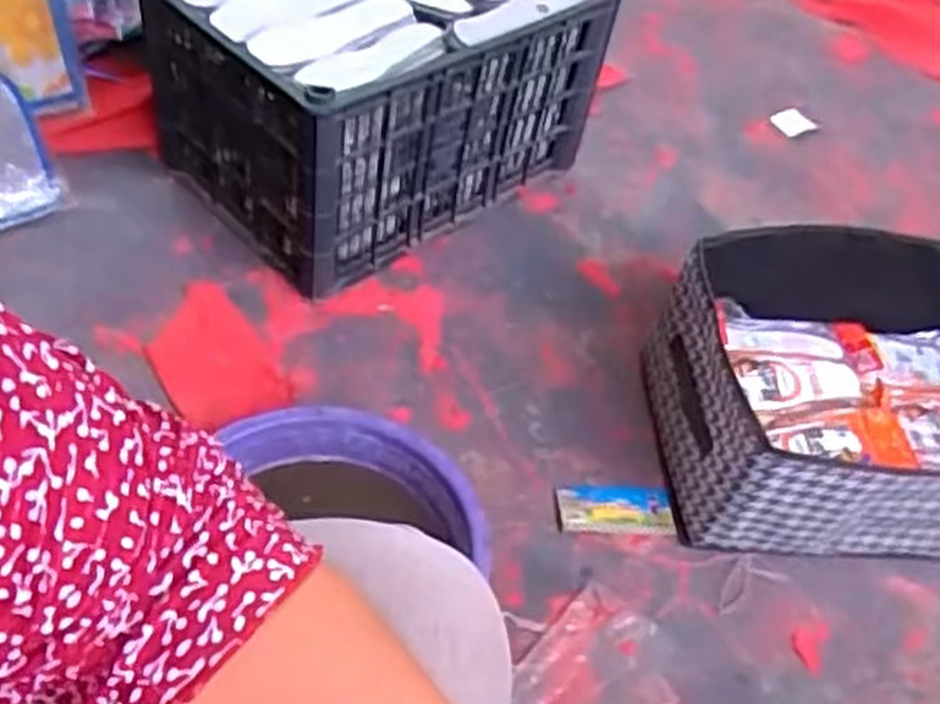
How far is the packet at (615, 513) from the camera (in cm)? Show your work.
Opposite edges: (556, 508), (672, 511)
True size ≈ 12.2 cm
Size in pixels = √((672 - 556)² + (511 - 508)²) = 116 px
Focal length ≈ 950 px
Depth = focal length × true size / size in pixels = 950 × 12.2 / 116 = 99.9 cm
